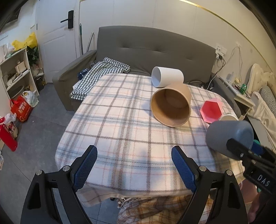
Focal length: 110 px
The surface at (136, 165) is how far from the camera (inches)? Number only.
6.3

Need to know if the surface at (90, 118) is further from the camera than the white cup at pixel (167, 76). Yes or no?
No

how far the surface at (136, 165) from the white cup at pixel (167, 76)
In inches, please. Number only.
10.8

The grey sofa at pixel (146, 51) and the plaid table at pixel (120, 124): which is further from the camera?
grey sofa

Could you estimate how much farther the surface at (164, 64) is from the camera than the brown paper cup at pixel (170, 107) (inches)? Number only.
23.5

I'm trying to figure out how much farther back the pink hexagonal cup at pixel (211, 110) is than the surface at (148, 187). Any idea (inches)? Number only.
4.5

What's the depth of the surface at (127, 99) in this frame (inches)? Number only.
11.3

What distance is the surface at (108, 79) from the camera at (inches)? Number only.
14.3

